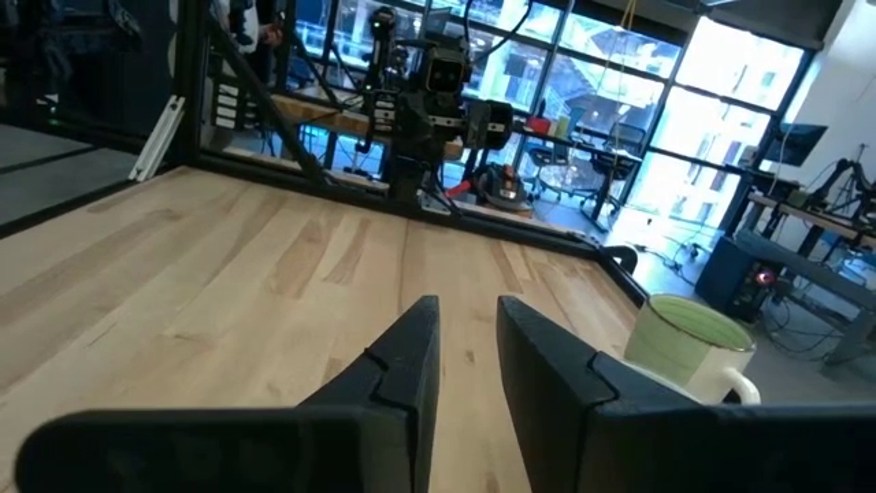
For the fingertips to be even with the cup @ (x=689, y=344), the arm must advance 19.8cm.
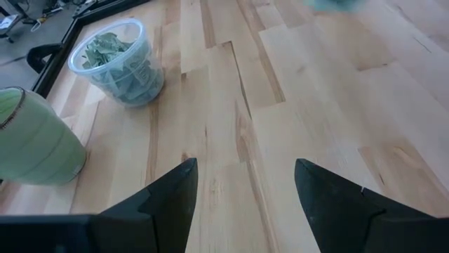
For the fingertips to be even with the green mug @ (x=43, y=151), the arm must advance 11.6cm.
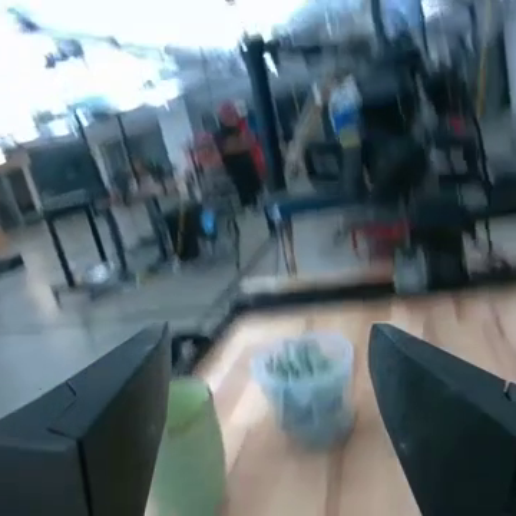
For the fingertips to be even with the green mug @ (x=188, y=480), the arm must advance 19.3cm.
